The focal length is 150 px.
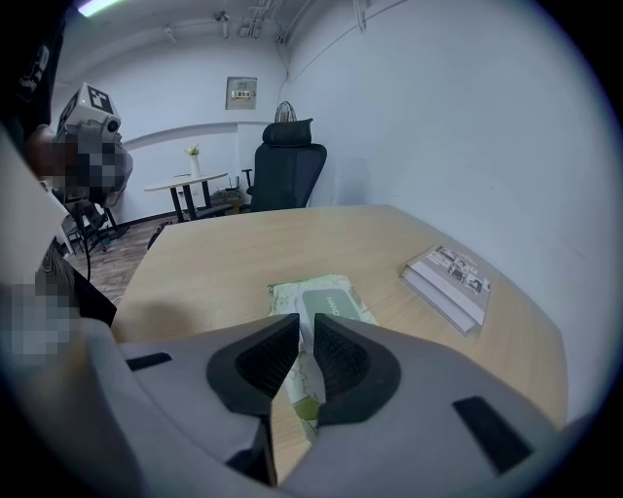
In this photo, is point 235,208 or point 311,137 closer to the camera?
point 311,137

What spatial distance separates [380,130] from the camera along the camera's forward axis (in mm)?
696

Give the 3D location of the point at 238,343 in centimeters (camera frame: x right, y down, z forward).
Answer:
(-3.2, 4.7, 5.6)

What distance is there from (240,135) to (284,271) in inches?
108.51

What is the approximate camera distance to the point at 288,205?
2.824ft

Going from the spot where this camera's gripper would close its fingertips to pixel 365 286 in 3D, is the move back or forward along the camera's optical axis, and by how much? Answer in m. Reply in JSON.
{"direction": "forward", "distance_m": 0.138}

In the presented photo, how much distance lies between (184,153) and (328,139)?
233.8cm

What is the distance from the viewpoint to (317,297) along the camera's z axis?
0.473ft

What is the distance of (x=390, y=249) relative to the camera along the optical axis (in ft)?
1.161

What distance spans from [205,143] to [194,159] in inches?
39.48

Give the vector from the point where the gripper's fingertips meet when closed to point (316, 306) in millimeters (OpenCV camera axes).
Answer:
(15, 8, 26)

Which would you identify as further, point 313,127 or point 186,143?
point 186,143

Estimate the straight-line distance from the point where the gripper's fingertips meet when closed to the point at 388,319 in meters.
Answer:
0.165

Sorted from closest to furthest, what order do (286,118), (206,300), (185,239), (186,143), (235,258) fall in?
(206,300) < (235,258) < (185,239) < (286,118) < (186,143)

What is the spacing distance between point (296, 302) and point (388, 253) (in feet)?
0.963

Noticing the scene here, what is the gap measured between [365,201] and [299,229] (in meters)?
0.718

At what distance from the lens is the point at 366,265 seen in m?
0.295

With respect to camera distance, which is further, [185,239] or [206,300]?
[185,239]

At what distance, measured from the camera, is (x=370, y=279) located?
259 millimetres

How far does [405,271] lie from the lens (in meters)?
0.254

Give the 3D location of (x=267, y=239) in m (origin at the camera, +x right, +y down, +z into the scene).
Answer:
(-0.099, -0.008, 0.348)

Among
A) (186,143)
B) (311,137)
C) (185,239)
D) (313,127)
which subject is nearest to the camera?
(185,239)

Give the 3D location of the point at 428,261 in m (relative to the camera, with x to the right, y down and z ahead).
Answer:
(0.256, 0.039, 0.258)

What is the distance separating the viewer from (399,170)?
2.152 feet

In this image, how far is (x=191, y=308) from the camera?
0.566 feet

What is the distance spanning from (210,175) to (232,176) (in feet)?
3.615

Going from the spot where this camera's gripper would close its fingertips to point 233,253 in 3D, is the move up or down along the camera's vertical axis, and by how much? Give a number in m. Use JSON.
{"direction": "up", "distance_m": 0.031}
